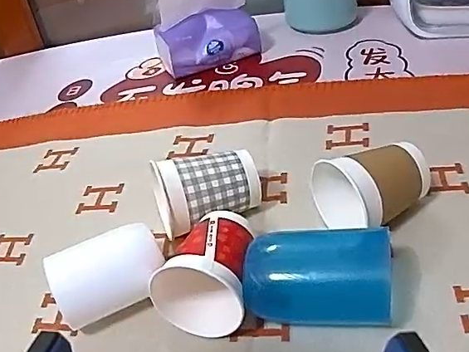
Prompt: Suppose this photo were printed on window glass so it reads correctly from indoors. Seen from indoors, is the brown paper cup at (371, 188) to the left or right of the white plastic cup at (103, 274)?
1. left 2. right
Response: 2.

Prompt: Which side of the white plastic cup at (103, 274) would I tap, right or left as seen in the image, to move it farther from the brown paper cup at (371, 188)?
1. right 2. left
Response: 1.

